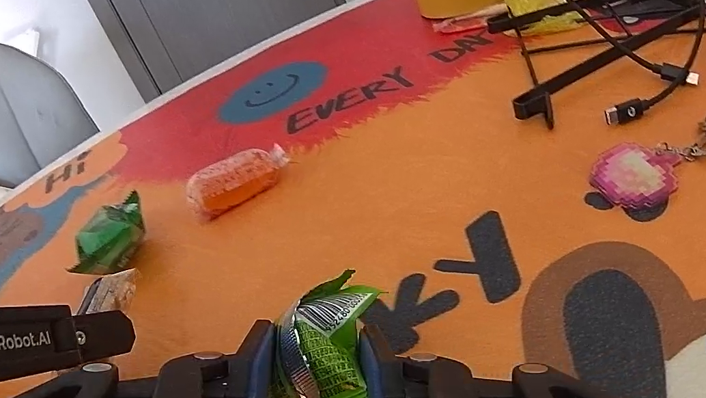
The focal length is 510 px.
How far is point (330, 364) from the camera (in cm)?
12.5
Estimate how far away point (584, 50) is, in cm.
29.1
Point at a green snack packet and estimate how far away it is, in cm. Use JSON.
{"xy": [108, 239], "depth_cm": 26.7}
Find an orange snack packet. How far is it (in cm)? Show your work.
Position in the image: (226, 184)
Edge pixels: (189, 203), (284, 153)
Apparent size = √((284 − 189)² + (203 − 153)²) = 107 px
True size ≈ 6.3 cm
Distance = focal length × true size ÷ apparent size = 510 × 6.3 ÷ 107 = 30.0 cm
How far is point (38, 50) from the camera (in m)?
1.563
